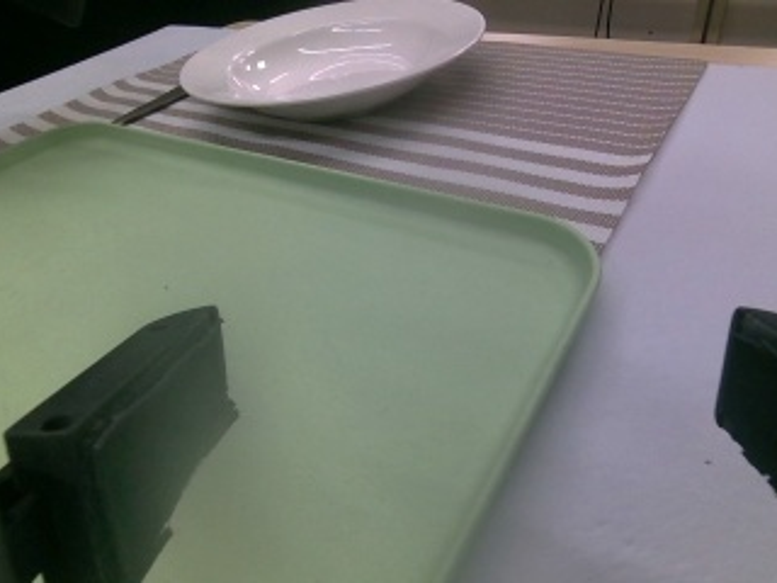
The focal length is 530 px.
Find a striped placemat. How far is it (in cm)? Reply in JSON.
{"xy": [528, 132], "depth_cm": 29.2}
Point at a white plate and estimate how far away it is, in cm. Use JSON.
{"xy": [324, 61], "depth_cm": 40.8}
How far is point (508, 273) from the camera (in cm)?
20.5
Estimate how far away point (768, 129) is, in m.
0.269
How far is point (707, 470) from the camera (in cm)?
14.1
